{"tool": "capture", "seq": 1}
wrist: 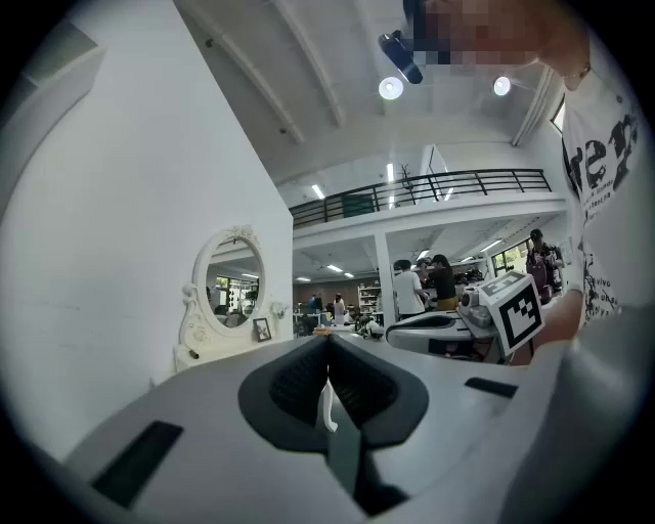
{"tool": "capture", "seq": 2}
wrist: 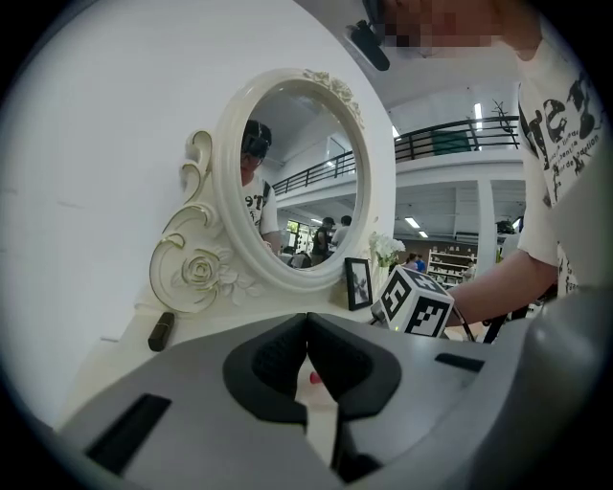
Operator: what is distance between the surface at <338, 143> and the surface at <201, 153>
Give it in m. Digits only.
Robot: 0.50
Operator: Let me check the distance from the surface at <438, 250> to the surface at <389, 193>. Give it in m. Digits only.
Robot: 5.49
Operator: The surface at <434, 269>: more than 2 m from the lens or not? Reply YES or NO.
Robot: YES
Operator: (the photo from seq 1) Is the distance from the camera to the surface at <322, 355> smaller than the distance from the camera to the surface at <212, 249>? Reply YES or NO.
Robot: YES
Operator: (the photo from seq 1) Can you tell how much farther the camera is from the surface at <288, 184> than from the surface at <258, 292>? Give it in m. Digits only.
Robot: 3.45
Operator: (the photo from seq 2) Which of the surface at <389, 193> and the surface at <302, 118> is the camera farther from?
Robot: surface at <389, 193>
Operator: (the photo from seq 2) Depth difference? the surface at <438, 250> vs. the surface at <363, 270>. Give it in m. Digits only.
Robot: 3.67
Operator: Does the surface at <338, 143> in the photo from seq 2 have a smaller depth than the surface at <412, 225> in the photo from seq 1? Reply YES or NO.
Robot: YES
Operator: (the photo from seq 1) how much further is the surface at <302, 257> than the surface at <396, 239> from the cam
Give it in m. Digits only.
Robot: 1.18
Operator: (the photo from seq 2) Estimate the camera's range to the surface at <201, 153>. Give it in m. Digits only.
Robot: 0.19
